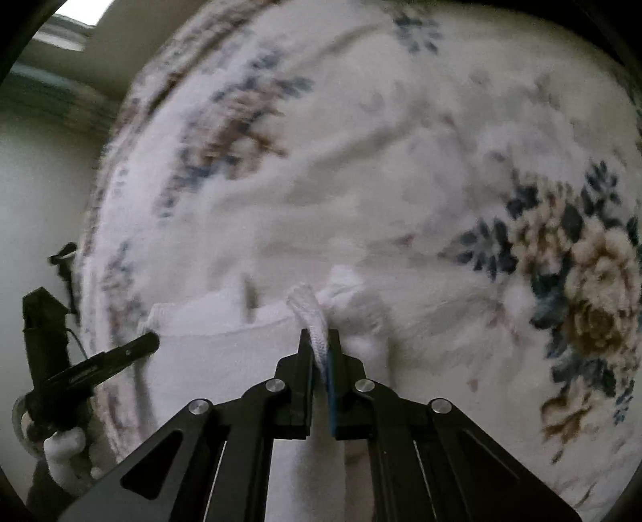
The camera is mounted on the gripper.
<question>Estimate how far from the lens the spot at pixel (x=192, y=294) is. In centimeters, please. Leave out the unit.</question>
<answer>22.9</answer>
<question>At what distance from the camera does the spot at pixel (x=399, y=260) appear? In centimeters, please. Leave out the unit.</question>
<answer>15.0</answer>
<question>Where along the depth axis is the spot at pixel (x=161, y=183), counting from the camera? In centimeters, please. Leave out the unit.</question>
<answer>30.1</answer>
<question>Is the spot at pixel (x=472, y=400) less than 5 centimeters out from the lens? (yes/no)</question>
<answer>No</answer>
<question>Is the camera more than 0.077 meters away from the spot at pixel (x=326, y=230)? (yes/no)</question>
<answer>Yes</answer>
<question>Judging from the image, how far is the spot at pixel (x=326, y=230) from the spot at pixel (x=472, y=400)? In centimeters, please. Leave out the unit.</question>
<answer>15.1</answer>
